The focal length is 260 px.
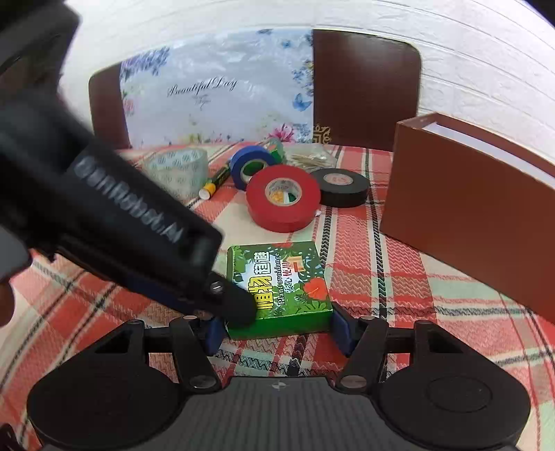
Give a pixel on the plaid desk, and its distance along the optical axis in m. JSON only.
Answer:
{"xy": [399, 278], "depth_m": 0.185}

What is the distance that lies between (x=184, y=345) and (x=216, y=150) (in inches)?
16.50

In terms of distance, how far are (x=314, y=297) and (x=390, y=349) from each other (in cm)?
4.9

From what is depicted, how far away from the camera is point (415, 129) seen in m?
0.16

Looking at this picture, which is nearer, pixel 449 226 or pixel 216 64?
pixel 449 226

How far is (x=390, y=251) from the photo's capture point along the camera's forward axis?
0.695 feet

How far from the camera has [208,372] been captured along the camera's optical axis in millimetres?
60

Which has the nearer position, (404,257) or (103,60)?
(404,257)

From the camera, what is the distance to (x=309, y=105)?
43.7 cm

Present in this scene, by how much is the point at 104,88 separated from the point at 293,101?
51.5 cm

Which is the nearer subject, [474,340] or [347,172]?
[474,340]

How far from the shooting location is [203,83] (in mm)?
440

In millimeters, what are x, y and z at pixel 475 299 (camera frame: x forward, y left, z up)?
(158, -154, -44)

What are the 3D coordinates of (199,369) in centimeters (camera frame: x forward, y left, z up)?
(6.1, 2.3, -3.4)

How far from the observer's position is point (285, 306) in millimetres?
121

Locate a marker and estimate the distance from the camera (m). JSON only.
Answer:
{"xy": [215, 182], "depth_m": 0.299}

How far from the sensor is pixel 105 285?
6.77 inches

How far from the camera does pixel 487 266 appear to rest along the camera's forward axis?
0.531ft

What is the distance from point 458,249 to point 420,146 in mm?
90

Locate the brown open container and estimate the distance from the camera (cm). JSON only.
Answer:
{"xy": [468, 222], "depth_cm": 16.1}
